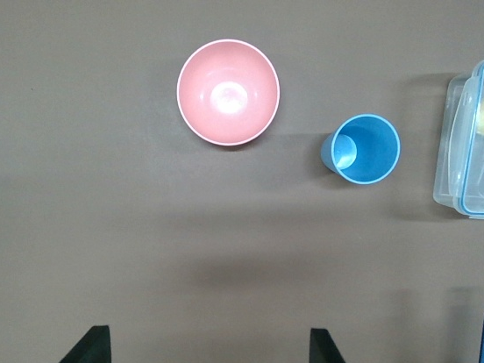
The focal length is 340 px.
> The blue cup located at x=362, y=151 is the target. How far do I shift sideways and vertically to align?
Right 0.197 m and up 0.109 m.
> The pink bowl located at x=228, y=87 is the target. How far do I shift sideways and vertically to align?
Right 0.004 m and up 0.199 m.
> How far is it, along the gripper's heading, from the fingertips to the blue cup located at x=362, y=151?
0.336 m.
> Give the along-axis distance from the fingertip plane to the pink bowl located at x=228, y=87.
0.343 m.
